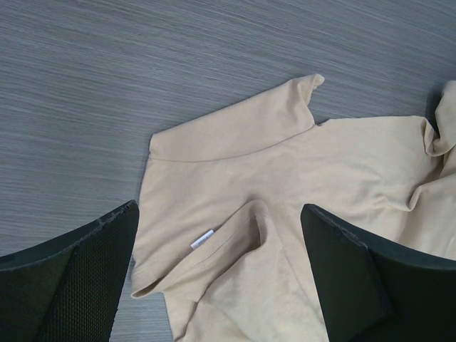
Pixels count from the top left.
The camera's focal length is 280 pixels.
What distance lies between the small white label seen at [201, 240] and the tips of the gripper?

190 mm

